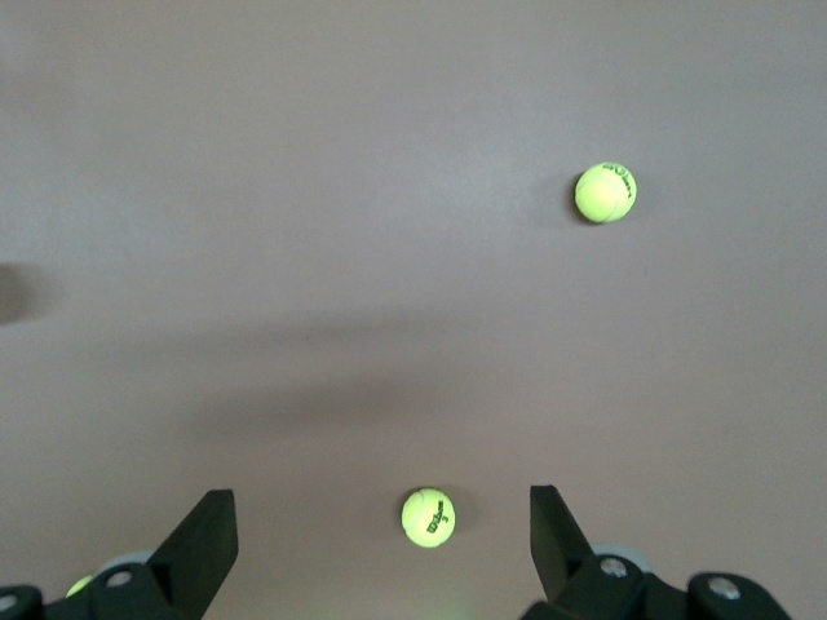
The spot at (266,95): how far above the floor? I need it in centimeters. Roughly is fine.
around 0 centimeters
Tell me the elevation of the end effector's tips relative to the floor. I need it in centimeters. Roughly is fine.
around 48 centimeters
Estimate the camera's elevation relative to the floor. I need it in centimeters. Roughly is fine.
around 63 centimeters
